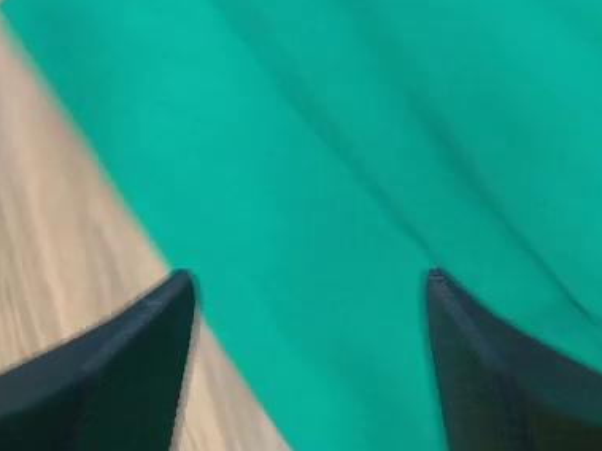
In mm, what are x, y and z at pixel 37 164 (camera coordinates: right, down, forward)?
(-155, -36, 372)

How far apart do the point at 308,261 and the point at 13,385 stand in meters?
0.225

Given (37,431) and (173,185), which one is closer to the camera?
(37,431)

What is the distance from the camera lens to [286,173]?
0.316 metres

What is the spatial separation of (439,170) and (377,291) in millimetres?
64

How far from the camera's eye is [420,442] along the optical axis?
28.2 cm

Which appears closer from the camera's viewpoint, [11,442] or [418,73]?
[11,442]

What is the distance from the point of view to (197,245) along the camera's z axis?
1.077 feet

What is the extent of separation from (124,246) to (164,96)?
0.281ft

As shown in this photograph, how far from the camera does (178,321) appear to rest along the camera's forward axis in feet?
0.449

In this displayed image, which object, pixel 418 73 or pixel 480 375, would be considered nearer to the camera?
pixel 480 375

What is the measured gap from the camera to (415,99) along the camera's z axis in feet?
0.967

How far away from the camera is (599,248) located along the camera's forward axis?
26.1 cm

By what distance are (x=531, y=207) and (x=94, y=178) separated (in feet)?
0.774

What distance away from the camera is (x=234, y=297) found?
319mm

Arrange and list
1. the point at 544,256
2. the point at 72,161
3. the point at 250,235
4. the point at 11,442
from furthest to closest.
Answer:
1. the point at 72,161
2. the point at 250,235
3. the point at 544,256
4. the point at 11,442

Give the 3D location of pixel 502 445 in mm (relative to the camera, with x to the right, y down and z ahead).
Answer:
(27, 30, 84)

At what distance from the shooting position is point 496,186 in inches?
10.94

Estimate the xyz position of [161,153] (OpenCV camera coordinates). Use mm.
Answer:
(-76, -39, 341)

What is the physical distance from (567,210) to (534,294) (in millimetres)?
40

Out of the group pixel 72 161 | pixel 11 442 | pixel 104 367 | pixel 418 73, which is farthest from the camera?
pixel 72 161

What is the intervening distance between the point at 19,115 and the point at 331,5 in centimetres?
20.1

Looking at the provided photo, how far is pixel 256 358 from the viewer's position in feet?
1.023
